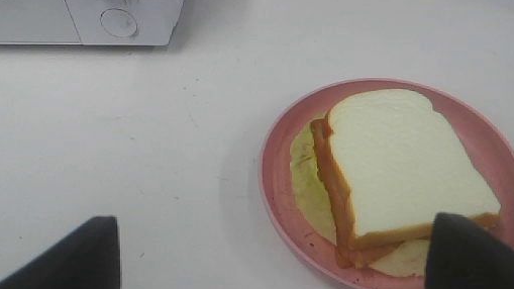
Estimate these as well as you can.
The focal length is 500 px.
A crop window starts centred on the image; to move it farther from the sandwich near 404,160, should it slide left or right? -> left
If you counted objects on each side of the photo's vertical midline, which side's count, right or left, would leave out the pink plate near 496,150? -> left
